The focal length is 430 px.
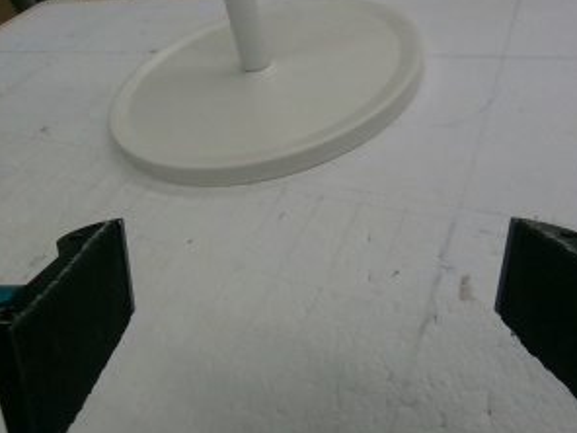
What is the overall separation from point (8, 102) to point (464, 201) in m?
0.38

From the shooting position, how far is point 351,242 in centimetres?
17.8

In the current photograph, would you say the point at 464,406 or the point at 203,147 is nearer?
the point at 464,406

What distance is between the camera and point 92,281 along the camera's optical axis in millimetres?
80

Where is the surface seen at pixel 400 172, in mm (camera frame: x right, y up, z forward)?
(52, 21, 202)

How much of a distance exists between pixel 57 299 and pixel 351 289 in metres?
0.11

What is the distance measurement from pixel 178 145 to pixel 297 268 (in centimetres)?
10.9

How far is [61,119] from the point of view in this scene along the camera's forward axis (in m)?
0.32

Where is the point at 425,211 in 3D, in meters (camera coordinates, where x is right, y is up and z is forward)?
(0.058, 0.002, 0.182)

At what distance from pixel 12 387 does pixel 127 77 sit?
0.33 metres

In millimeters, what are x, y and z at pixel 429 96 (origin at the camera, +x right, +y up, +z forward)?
(78, 66, 238)

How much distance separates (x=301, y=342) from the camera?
0.15 meters

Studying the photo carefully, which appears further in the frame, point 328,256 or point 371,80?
point 371,80

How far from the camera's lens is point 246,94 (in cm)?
25.9

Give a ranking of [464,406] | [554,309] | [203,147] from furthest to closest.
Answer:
[203,147], [464,406], [554,309]

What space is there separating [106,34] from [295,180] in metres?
0.34

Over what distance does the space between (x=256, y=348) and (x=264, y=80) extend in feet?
0.57

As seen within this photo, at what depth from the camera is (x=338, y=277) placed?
0.549 feet

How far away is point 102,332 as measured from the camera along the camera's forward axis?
3.21 inches

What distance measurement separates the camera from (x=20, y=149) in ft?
0.98

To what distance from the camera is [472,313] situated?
147 millimetres

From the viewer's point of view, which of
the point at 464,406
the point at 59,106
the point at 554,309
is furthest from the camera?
the point at 59,106

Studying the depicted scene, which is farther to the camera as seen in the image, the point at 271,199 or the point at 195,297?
the point at 271,199
